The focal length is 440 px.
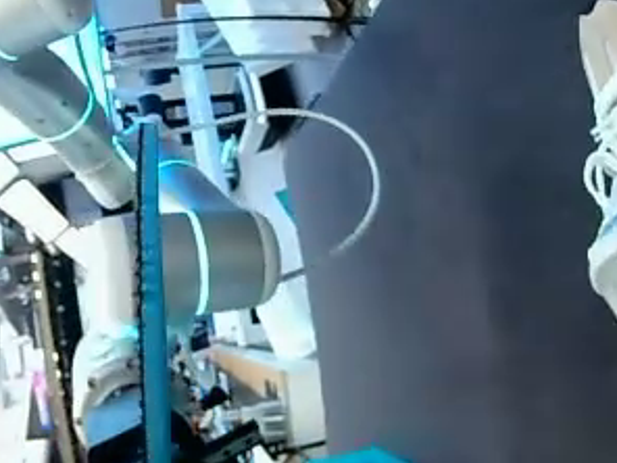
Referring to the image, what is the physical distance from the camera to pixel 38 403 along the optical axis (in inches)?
209.60

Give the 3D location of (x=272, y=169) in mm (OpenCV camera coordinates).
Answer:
(-307, -548, 3924)

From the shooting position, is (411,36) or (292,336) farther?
(292,336)

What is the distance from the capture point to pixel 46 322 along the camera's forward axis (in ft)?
18.656

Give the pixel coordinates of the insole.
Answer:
(159,380)

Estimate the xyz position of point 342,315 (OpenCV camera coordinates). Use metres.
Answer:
(0.070, 0.163, 0.862)

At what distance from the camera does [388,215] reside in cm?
65.9

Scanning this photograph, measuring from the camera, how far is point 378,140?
653 millimetres

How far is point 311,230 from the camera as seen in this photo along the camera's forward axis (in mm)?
988

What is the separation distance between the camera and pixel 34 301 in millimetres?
5611

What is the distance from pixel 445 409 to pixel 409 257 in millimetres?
210

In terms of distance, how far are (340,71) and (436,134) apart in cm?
27.5

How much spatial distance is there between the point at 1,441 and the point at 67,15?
23.129 ft

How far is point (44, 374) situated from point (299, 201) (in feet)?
20.523

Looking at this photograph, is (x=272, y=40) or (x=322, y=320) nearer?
(x=322, y=320)

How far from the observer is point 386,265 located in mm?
683

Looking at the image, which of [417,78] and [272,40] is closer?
[417,78]

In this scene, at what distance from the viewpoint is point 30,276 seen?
18.548 ft
